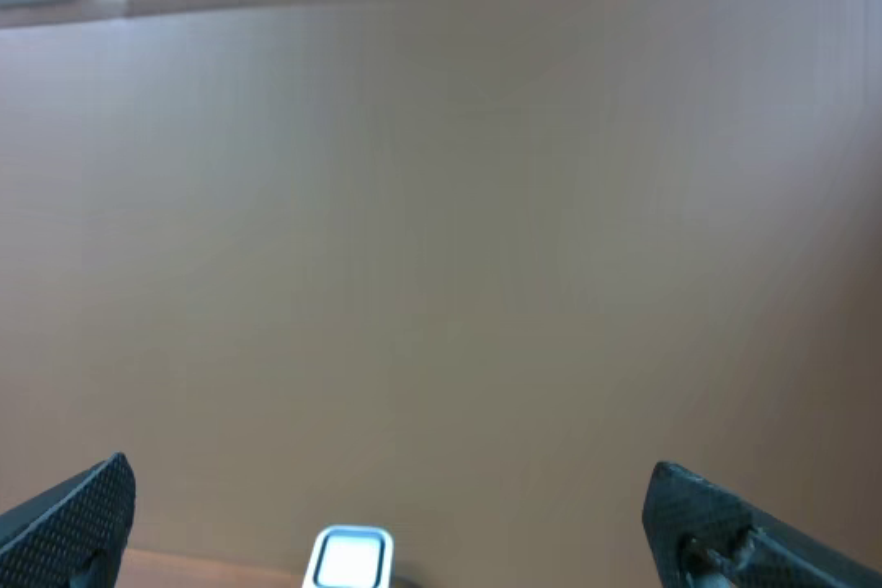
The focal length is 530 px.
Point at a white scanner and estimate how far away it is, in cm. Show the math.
Location: (348, 561)
Edge pixels: (311, 556), (392, 556)
Apparent span = 392 - 311 = 81 px
True span ≈ 9.1 cm
Distance from the camera = focal length × true span / apparent span = 530 × 9.1 / 81 = 59.5 cm
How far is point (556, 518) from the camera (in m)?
0.604
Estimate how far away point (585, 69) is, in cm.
57.4
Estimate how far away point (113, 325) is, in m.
0.732
